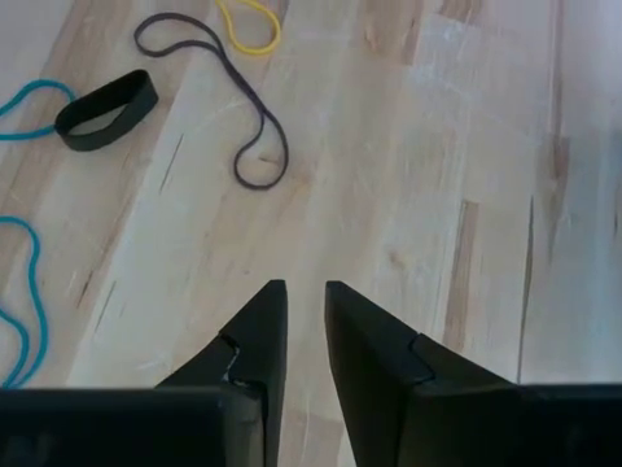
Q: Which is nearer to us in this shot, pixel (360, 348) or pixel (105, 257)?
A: It's pixel (360, 348).
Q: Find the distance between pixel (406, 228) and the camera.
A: 244 mm or so.
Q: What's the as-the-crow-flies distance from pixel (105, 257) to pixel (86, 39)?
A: 131 mm
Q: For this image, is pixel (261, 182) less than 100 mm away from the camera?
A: no
